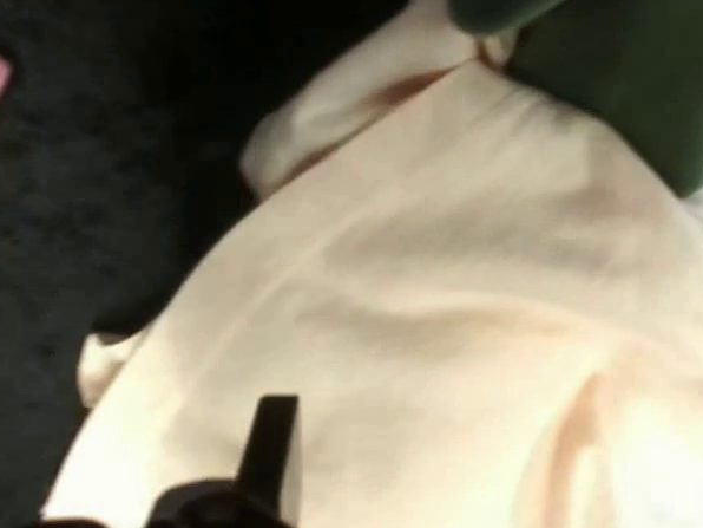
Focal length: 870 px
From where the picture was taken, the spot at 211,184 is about 0.26 m away.
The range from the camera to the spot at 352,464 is 0.25 m.
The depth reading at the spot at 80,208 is 0.26 m.
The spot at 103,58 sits 0.24 m from the camera.
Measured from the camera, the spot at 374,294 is 0.24 m away.
